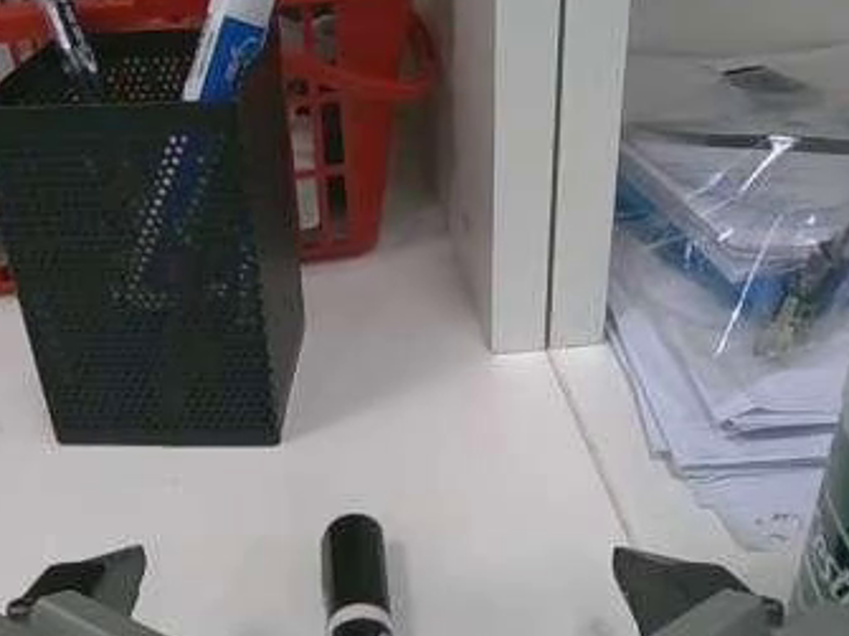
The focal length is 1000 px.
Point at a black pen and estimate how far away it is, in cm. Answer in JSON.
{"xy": [351, 584], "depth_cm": 23.4}
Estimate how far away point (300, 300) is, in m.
0.35
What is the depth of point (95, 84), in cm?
30.3
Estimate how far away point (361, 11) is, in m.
0.34
